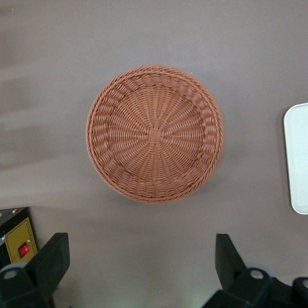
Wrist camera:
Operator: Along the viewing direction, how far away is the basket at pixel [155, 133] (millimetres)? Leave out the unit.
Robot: 569
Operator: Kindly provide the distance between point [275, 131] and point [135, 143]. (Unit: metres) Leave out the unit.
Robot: 0.324
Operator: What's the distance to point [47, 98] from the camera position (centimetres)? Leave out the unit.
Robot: 58.1
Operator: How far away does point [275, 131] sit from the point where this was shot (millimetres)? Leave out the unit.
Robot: 563
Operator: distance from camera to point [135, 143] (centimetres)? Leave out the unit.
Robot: 57.6
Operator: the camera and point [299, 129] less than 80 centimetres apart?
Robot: Yes
